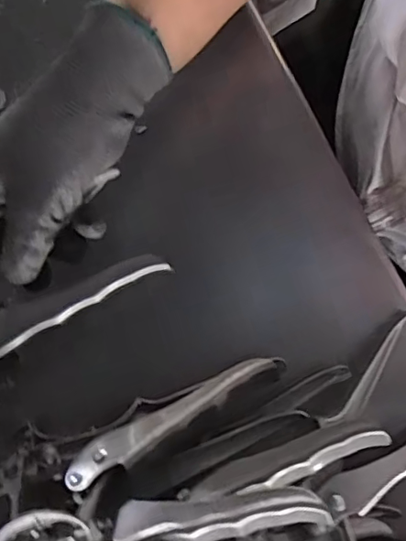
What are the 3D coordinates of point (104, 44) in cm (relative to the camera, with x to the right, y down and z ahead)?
(-4.9, -11.2, 25.6)

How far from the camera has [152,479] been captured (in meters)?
0.314

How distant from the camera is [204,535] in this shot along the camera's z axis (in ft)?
0.951

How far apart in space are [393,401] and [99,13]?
0.950 ft

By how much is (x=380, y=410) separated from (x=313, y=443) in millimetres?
68

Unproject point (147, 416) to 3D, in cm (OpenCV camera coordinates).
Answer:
(-3.3, 8.4, 32.3)

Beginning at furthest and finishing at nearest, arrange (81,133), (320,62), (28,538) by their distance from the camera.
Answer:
(320,62) → (28,538) → (81,133)

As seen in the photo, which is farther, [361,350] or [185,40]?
[361,350]

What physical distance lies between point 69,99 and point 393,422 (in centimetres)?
27.3

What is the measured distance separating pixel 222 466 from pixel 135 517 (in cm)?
5.4

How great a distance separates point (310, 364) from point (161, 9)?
24.5cm

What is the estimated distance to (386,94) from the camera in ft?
1.198

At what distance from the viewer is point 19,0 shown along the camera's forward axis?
37.3 cm

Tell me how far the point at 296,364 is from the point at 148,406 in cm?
10.8

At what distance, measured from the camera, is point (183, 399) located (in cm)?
32.8

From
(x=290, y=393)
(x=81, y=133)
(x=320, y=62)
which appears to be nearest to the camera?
(x=81, y=133)

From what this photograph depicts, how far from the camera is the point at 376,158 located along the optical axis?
1.278 feet

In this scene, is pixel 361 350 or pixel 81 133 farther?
pixel 361 350

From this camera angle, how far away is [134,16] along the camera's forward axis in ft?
0.841

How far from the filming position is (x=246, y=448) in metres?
0.317

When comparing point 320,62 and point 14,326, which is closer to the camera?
point 14,326

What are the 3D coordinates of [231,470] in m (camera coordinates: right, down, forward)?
(0.015, 0.109, 0.311)

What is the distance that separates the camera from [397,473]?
326 millimetres
